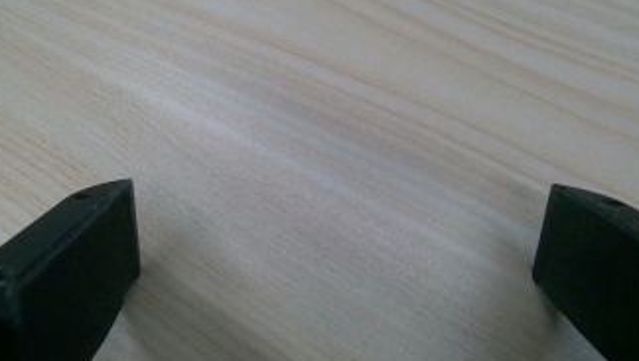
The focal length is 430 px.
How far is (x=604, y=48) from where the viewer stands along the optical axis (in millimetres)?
134

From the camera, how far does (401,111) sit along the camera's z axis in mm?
120

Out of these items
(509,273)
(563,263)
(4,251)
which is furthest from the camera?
(509,273)

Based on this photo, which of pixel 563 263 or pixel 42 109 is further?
pixel 42 109

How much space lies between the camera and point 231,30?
13.0 cm

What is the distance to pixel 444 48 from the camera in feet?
0.431

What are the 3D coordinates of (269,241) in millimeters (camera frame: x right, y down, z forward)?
(-12, 15, 102)

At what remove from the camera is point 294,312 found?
9.6 centimetres

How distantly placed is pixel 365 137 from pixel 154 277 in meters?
0.064

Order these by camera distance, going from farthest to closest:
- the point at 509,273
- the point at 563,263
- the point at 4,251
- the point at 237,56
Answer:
the point at 237,56 > the point at 509,273 > the point at 563,263 > the point at 4,251

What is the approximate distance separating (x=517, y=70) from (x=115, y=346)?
0.423 ft

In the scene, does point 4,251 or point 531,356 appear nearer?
point 4,251

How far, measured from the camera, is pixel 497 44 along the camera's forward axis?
13.3cm

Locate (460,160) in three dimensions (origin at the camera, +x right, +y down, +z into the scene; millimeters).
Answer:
(37, -5, 115)

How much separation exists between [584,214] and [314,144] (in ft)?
0.204

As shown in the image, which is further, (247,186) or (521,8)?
(521,8)

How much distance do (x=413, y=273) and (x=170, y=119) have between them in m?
0.075

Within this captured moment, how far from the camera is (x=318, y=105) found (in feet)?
0.393

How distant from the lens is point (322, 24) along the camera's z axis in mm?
133

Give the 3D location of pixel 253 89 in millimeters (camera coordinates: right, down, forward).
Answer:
(-19, -26, 121)

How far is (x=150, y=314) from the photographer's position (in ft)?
0.307

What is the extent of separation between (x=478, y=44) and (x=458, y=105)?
2.5 cm

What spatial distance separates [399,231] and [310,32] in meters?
0.068
